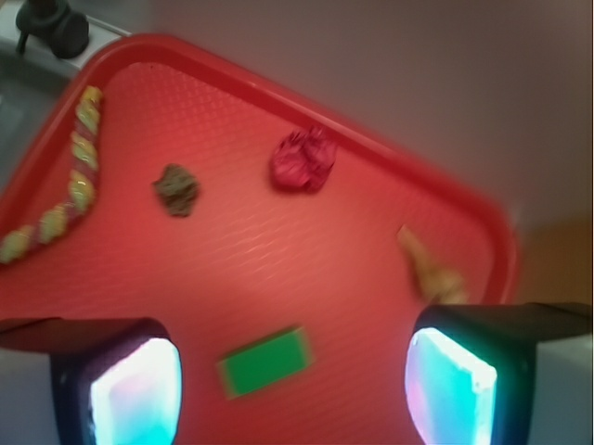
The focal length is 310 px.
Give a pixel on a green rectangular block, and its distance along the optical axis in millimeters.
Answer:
(265, 362), 243 millimeters

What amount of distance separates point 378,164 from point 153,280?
22.7 cm

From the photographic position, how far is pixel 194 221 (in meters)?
0.256

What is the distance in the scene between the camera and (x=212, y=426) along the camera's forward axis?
9.17 inches

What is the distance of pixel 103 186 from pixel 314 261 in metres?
0.188

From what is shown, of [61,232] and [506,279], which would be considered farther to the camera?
[506,279]

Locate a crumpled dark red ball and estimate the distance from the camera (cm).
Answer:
[301, 161], 27.0 cm

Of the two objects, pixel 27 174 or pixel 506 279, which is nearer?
pixel 27 174

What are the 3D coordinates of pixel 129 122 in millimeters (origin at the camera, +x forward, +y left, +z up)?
(260, 133, 91)

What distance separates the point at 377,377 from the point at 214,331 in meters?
0.147

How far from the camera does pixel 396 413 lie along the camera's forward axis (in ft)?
0.858

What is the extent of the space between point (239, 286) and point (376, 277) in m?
0.123

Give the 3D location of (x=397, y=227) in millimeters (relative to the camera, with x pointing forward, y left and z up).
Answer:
(289, -110, -1)

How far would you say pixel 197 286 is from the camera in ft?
0.811

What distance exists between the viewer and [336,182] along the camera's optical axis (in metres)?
0.285

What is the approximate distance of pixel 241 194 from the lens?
10.51 inches

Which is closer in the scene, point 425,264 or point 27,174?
point 27,174

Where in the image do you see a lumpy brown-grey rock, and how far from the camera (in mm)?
[177,189], 251 mm

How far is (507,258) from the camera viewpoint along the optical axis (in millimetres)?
299

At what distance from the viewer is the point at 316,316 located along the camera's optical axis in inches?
10.32
